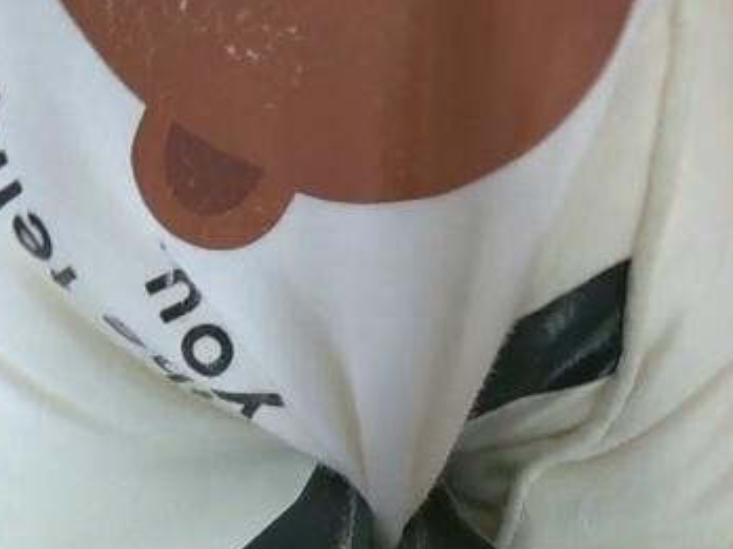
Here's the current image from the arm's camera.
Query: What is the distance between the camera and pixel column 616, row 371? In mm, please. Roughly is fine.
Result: 126
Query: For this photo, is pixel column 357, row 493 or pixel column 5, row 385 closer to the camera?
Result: pixel column 357, row 493
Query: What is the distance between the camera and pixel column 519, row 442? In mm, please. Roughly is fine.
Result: 128
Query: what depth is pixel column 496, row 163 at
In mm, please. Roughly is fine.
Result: 119
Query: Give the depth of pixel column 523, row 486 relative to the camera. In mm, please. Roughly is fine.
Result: 127
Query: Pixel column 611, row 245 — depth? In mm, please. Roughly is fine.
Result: 126
